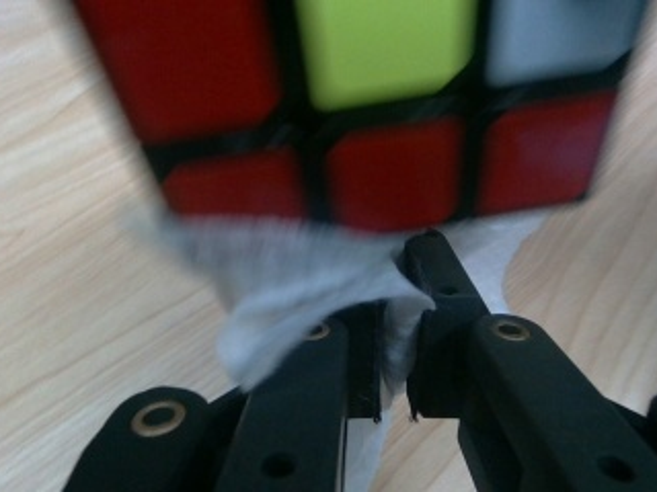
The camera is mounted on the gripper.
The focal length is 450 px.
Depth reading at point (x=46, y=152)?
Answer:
Approx. 198 mm.
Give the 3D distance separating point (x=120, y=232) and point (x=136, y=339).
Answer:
Approx. 47 mm.
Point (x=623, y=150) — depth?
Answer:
Approx. 202 mm.
